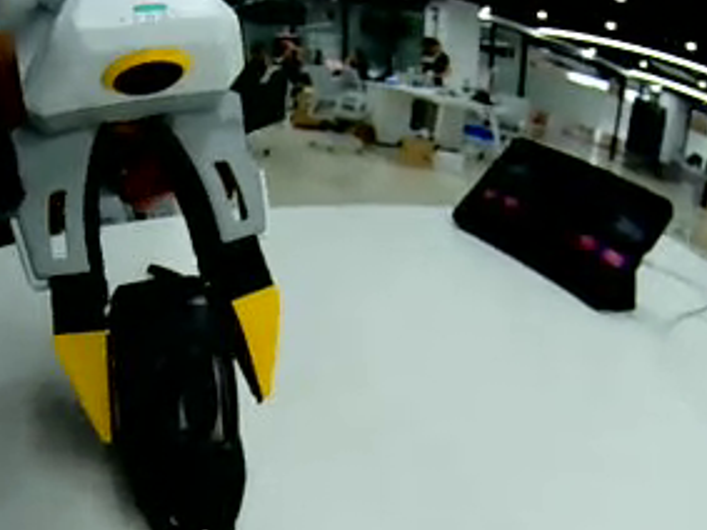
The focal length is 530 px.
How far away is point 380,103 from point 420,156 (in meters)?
0.661

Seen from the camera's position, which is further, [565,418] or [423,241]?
[423,241]

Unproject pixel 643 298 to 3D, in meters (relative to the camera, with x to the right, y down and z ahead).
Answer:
(0.313, 0.011, 0.513)

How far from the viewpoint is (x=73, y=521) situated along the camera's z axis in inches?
7.11

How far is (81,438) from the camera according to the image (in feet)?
0.758

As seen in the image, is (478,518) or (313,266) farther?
(313,266)

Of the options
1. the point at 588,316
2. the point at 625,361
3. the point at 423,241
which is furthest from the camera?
the point at 423,241

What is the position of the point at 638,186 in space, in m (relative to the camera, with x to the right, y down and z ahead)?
(0.295, -0.102, 0.492)

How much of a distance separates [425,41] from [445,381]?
5.475m

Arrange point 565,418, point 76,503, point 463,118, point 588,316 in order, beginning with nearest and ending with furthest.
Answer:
point 76,503
point 565,418
point 588,316
point 463,118

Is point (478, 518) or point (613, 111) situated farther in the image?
point (613, 111)

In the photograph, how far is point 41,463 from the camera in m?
0.209

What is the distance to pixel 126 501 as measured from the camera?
0.645ft

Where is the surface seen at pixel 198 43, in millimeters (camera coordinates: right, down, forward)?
(-44, -75, 160)

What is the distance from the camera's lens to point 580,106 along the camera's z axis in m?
5.137

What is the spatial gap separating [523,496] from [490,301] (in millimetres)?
218

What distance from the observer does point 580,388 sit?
12.94 inches

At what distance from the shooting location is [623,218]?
48.6 centimetres

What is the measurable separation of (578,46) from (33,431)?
6053 mm

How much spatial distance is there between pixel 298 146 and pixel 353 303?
4.156 m

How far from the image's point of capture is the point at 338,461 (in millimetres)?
238

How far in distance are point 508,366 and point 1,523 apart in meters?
0.310

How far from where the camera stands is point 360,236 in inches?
21.33
